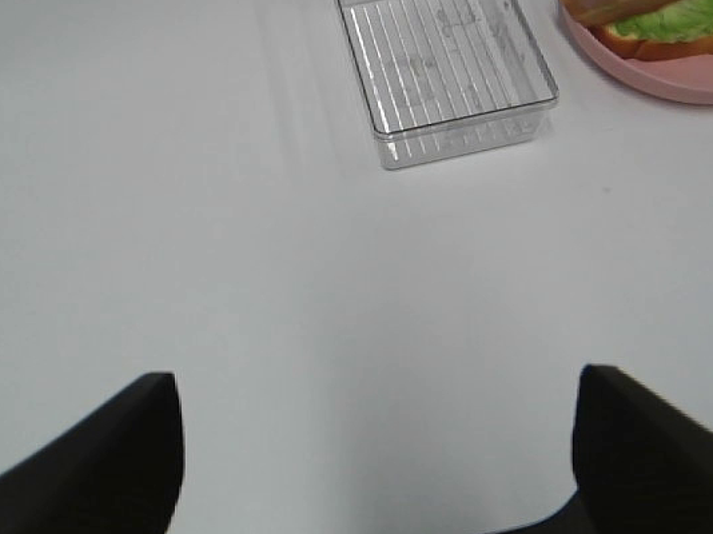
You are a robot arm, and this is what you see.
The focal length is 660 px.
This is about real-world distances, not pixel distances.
The point at x=409, y=92 is how far from the point at x=550, y=127? Say it as you would aloud. eleven centimetres
Estimate how far the point at x=86, y=196 lies from the point at x=74, y=339 in the physical scene. Say it as you would aloud. eleven centimetres
How far does the point at x=550, y=127 lie from the point of view of this shot? Say it as you would aloud. fifty centimetres
distance from the point at x=646, y=273 to the point at x=427, y=111? Say it as you would aloud. twenty centimetres
How far from the camera would you say the point at x=74, y=339 is? Say it as you would aloud. forty-four centimetres
